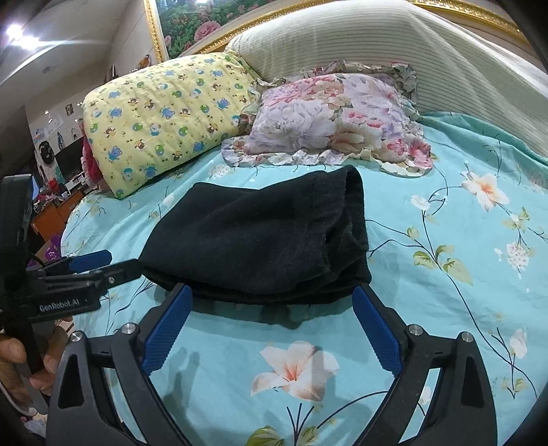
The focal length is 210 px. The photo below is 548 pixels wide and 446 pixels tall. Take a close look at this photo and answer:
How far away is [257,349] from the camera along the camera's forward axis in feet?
0.54

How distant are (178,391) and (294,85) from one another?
0.61m

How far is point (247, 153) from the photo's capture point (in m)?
0.50

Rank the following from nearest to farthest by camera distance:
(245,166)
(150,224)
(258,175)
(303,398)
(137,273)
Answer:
(303,398) < (137,273) < (150,224) < (258,175) < (245,166)

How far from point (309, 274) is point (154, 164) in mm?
458

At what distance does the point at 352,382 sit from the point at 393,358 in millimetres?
93

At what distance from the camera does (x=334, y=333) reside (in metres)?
0.16

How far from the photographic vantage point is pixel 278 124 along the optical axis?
43.7cm

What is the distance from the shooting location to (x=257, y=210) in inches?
7.93

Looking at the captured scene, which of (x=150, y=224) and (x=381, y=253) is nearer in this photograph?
(x=381, y=253)

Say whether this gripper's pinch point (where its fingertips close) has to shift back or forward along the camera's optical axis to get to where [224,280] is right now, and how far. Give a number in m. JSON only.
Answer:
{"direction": "forward", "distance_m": 0.041}

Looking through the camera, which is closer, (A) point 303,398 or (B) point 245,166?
(A) point 303,398

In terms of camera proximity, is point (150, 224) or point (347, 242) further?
point (150, 224)

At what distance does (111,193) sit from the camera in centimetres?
41.3

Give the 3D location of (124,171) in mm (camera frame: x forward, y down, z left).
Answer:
(383, -125, 337)

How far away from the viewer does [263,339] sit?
0.17 m

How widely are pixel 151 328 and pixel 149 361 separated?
0.01 meters

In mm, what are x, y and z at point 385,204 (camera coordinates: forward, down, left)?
(268, -31, -161)

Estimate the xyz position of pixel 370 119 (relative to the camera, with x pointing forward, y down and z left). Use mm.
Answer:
(344, -209, -193)

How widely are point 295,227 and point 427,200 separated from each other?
0.757ft

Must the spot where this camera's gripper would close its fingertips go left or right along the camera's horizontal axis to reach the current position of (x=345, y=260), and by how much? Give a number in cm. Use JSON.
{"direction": "right", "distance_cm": 5.1}

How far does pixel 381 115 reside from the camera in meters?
0.34

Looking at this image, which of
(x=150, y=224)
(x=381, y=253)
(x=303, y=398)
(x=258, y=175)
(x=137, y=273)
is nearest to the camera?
(x=303, y=398)

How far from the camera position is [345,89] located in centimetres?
36.9

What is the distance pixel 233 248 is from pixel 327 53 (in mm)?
526

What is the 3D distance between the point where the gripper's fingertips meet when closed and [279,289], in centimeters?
3.0

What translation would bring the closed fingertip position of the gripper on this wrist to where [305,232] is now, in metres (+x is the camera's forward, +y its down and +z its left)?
(0.039, -0.031, -0.026)
